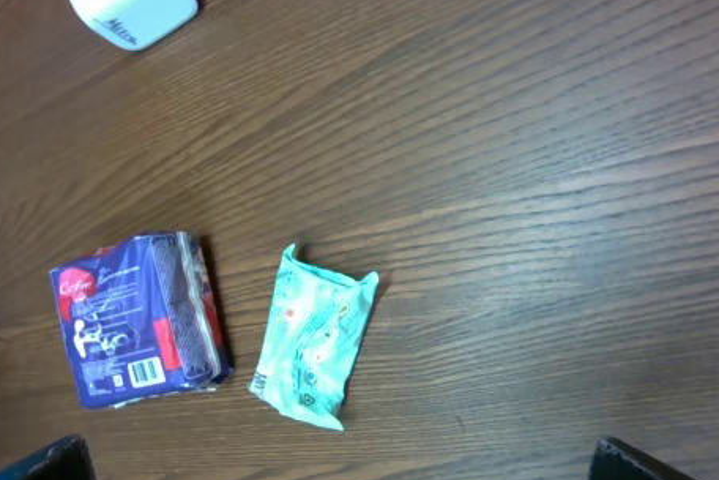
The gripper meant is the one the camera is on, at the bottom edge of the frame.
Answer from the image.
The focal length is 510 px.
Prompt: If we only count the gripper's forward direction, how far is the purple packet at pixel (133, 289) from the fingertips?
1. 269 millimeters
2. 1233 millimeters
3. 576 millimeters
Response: 1. 269 millimeters

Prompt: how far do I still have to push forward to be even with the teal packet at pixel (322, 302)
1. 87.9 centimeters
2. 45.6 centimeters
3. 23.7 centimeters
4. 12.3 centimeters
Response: 3. 23.7 centimeters

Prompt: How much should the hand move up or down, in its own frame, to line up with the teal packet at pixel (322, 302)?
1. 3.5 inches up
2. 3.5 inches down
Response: 2. 3.5 inches down

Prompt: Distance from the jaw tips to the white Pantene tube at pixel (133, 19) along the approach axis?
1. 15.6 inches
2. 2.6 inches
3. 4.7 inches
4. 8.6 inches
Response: 1. 15.6 inches

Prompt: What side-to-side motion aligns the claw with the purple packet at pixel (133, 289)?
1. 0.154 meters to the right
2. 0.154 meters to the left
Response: 2. 0.154 meters to the left

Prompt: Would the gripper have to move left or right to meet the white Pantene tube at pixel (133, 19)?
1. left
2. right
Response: 1. left

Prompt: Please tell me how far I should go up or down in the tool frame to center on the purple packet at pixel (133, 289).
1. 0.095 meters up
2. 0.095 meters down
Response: 2. 0.095 meters down

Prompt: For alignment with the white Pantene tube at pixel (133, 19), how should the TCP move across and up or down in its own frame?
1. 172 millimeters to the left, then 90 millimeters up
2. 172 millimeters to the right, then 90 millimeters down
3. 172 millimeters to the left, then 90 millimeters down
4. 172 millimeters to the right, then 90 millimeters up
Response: 1. 172 millimeters to the left, then 90 millimeters up

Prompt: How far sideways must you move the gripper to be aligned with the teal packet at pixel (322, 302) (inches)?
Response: 0.5 inches to the left

